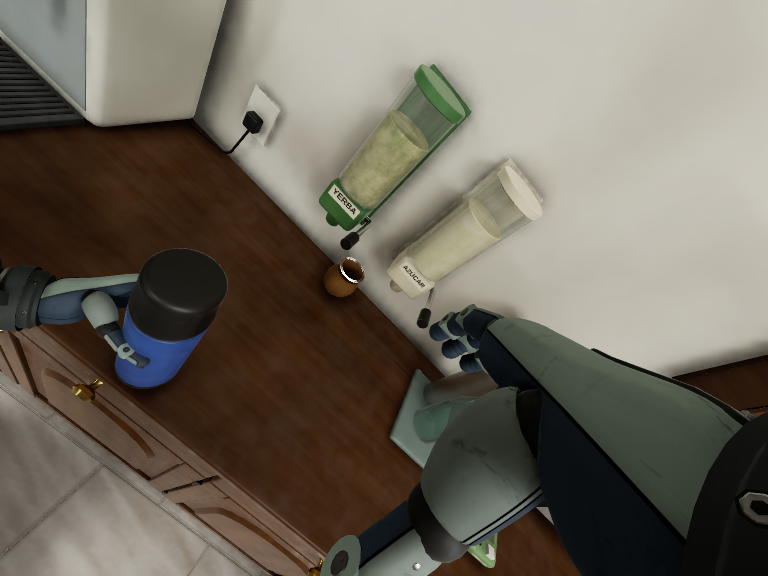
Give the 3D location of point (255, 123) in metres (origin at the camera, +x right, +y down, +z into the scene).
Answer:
(-0.273, -0.350, 0.635)

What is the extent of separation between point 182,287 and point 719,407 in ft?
1.039

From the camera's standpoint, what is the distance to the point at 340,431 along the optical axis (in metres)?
0.574

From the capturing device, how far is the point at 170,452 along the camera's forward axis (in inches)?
22.25

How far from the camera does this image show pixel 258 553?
2.685ft

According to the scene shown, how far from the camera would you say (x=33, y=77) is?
1.670ft

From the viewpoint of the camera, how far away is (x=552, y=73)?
1.466 ft

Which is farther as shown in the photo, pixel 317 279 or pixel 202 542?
pixel 202 542

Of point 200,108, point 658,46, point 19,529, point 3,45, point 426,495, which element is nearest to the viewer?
point 426,495

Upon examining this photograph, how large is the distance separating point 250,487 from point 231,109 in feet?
2.477

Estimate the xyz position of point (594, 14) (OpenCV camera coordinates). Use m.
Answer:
(0.283, -0.367, 0.401)

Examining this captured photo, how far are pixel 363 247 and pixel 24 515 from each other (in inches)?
45.97

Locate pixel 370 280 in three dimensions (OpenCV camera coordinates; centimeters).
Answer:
(-3.6, -2.0, 79.0)

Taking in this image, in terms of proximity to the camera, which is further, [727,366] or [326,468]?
[727,366]

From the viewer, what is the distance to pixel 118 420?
2.005 ft

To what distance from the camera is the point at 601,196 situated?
0.504 meters

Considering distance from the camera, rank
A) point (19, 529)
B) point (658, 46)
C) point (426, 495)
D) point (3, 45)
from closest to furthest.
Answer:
point (426, 495) < point (658, 46) < point (3, 45) < point (19, 529)

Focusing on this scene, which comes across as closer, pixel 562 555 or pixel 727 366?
pixel 727 366

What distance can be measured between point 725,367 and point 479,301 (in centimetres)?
46.0

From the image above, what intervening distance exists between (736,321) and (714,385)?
0.127 metres

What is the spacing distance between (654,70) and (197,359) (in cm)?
78.8

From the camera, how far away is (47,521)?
2.706 ft

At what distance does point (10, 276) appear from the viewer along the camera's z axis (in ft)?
0.911
